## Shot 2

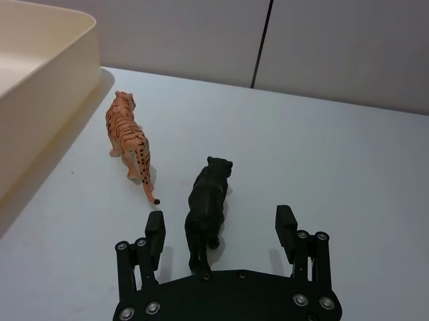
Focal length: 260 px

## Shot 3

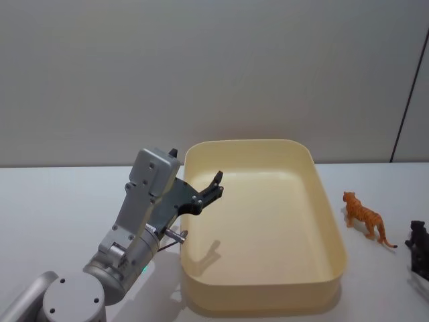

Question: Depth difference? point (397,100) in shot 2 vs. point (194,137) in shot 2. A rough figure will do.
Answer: 10 centimeters

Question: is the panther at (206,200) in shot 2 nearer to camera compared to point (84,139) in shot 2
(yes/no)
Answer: Yes

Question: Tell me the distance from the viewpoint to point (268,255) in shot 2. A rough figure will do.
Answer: 21 centimeters

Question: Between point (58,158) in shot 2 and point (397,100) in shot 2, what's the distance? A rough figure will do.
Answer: 47 centimeters

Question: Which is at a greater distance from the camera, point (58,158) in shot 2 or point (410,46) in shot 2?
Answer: Point (410,46) in shot 2

